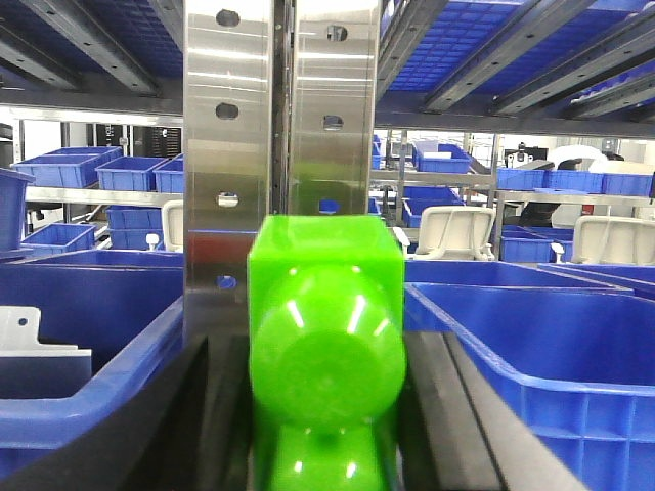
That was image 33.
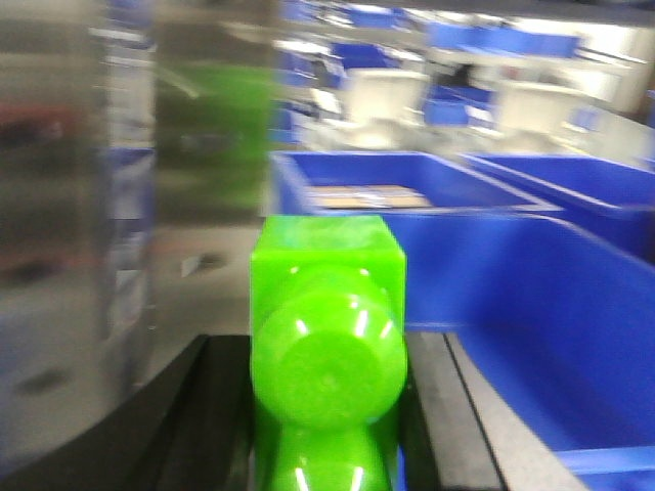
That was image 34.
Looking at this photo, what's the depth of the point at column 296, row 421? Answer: 0.088 metres
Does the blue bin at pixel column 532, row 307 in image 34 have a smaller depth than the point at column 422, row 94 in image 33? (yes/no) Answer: yes
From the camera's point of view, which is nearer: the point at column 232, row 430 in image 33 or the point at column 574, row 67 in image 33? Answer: the point at column 232, row 430 in image 33
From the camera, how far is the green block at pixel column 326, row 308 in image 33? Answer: 0.090 metres
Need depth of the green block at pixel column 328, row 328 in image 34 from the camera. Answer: 0.082 metres
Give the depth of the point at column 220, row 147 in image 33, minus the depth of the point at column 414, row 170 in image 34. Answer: -0.836 metres
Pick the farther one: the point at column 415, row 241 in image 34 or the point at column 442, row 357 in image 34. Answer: the point at column 415, row 241 in image 34
